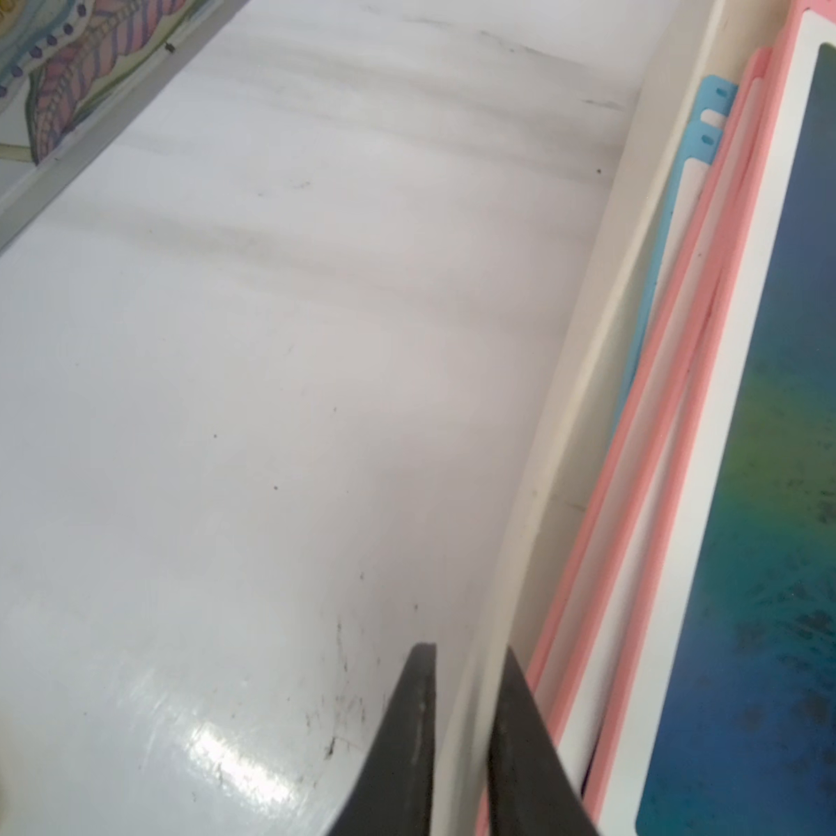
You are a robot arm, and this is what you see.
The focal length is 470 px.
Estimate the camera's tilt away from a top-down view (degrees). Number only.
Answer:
9
